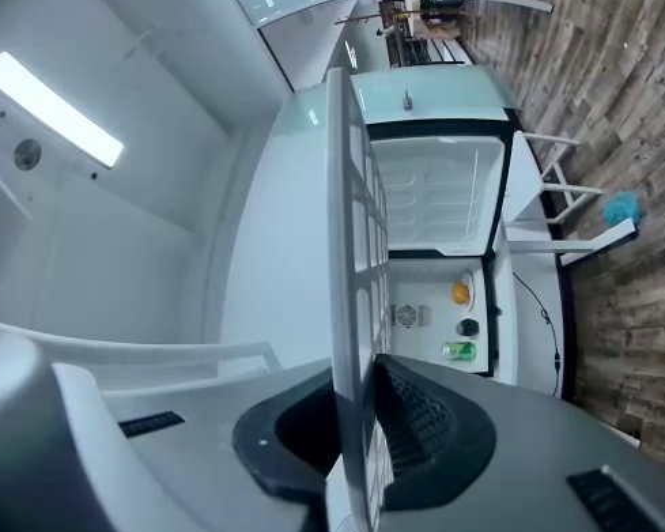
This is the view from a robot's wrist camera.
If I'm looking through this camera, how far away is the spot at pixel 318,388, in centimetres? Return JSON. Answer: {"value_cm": 7.2}
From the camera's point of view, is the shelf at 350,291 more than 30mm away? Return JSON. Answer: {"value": true}
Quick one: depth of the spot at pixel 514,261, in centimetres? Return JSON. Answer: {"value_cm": 91.8}
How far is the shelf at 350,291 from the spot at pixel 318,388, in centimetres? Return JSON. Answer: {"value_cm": 3.9}
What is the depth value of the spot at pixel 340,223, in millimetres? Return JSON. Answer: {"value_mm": 75}
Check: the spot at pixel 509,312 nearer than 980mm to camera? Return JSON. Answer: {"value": true}
